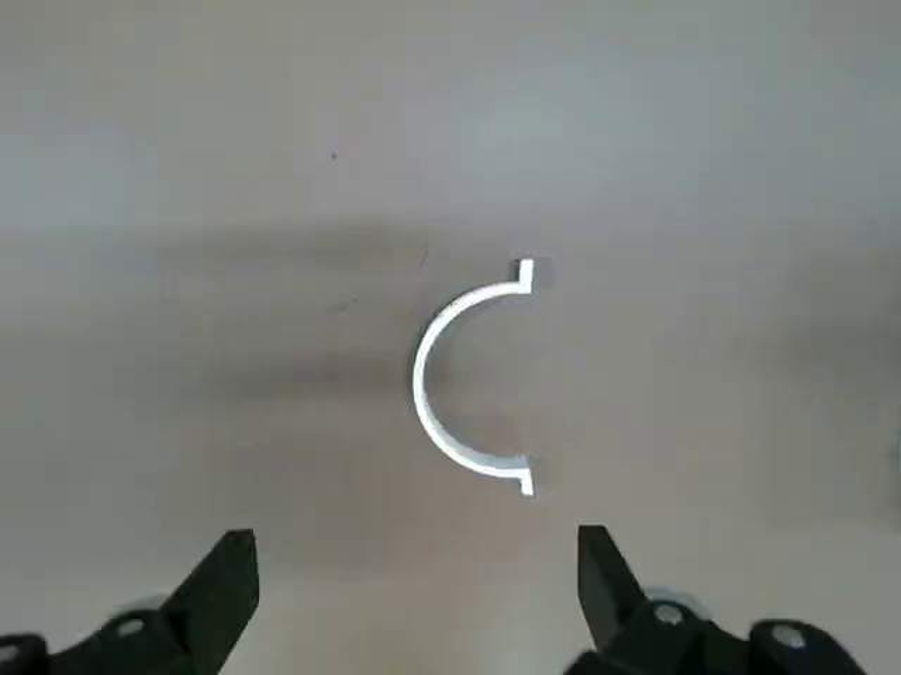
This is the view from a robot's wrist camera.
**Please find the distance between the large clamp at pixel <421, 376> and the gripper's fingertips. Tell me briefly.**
The separation between the fingertips and the large clamp at pixel <421, 376> measures 11.1 inches.

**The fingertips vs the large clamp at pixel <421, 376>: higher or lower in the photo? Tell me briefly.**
The fingertips are lower in the photo.

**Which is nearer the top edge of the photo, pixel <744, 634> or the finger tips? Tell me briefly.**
The finger tips are closer to the top edge than pixel <744, 634>.

